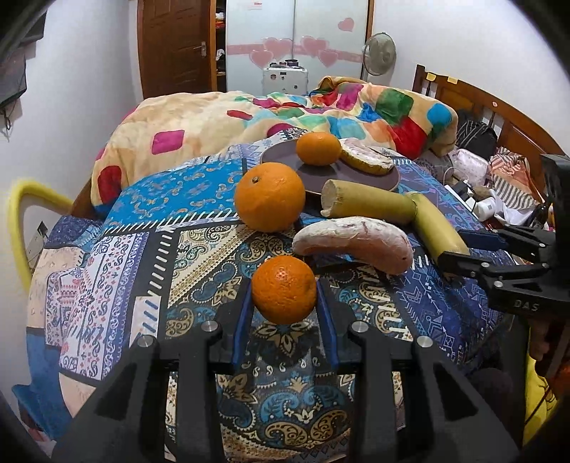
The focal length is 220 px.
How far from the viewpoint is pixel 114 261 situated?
174 mm

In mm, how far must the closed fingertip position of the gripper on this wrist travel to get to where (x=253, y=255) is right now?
68

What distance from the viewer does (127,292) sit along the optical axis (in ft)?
0.497

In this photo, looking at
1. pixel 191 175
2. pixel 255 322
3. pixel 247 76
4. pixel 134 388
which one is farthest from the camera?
pixel 247 76

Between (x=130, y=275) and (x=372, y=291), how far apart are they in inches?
8.52

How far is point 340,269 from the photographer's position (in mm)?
179

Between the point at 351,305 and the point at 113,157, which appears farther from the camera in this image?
the point at 113,157

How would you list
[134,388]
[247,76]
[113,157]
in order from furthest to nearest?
1. [247,76]
2. [113,157]
3. [134,388]

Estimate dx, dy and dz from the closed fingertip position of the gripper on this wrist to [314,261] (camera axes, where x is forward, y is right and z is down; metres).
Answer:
(0.055, 0.025, -0.007)

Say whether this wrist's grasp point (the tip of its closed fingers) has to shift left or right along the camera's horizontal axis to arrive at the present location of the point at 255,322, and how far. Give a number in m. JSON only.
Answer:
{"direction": "left", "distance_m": 0.021}

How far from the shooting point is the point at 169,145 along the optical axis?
0.471 metres

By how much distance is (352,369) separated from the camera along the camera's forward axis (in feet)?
0.200

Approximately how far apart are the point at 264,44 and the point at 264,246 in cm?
209.5

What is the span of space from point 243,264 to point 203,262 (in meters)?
0.037

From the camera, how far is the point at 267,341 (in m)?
0.132

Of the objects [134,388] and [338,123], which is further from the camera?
[338,123]

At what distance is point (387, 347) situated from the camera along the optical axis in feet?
0.200

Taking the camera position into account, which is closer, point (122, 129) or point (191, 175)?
point (191, 175)

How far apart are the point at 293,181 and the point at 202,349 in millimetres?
155

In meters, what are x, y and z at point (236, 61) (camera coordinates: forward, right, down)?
(1.497, -0.446, -1.512)

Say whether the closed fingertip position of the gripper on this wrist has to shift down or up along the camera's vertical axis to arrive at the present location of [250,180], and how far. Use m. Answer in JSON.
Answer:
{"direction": "up", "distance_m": 0.078}

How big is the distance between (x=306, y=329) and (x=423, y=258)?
0.137m

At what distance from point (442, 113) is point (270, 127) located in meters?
0.566

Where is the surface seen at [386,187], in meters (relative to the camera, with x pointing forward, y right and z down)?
(0.254, 0.128, -0.054)

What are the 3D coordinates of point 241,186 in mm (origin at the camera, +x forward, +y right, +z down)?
(192, -40, -39)

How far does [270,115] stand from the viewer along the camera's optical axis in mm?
524

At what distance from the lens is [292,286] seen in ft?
0.325
